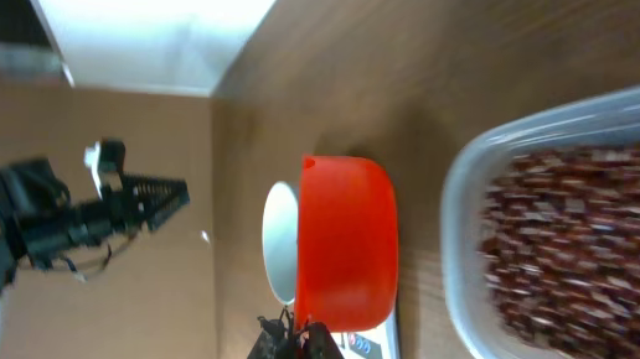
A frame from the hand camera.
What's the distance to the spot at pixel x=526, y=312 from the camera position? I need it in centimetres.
18.5

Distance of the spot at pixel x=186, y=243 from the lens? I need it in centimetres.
111.7

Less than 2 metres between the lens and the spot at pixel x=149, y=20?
Yep

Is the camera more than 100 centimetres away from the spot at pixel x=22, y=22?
Yep

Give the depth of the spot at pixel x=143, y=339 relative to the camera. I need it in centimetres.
103.9

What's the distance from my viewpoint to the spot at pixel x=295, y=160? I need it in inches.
23.2

